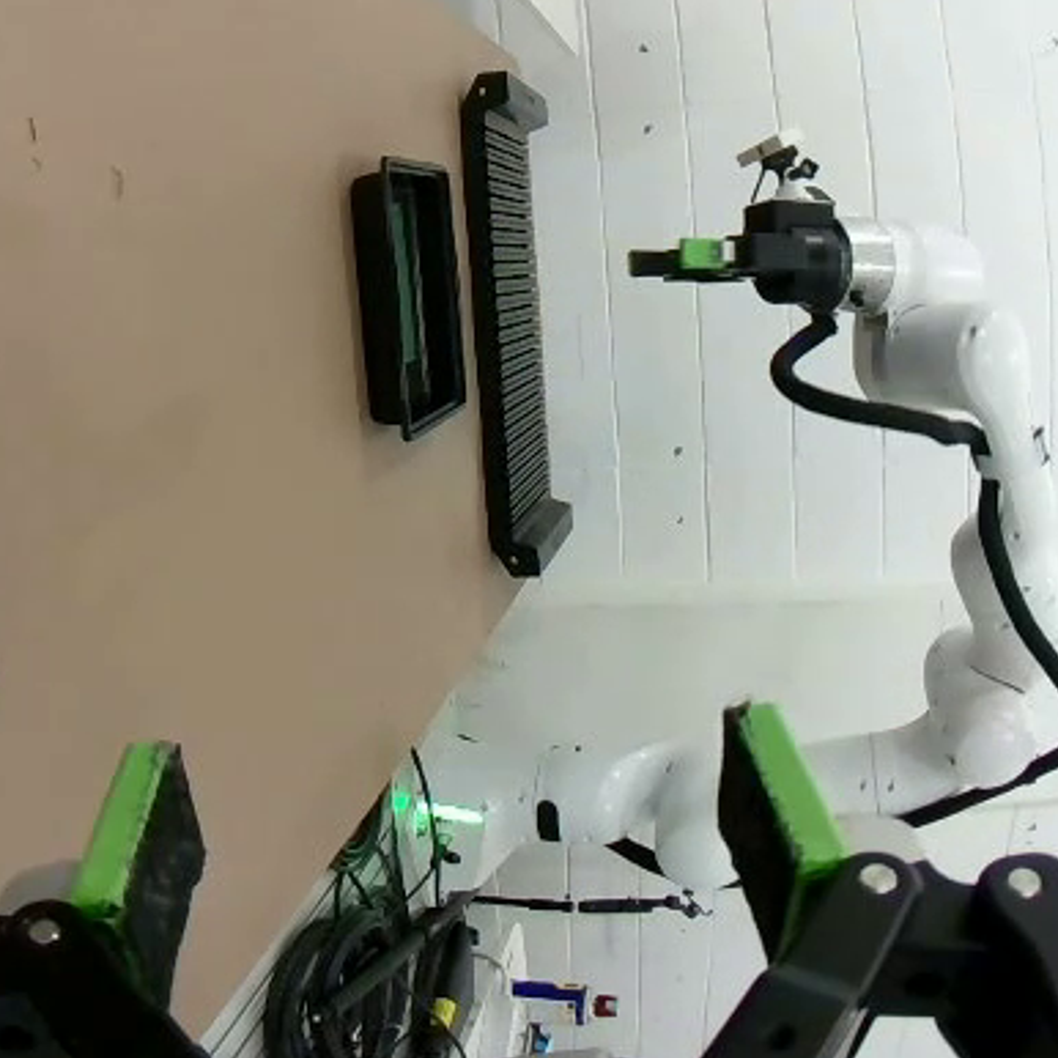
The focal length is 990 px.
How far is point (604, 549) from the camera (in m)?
2.17
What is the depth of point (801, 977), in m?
0.08
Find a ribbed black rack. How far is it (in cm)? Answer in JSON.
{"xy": [502, 111], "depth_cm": 88.4}
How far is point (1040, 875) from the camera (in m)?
0.09
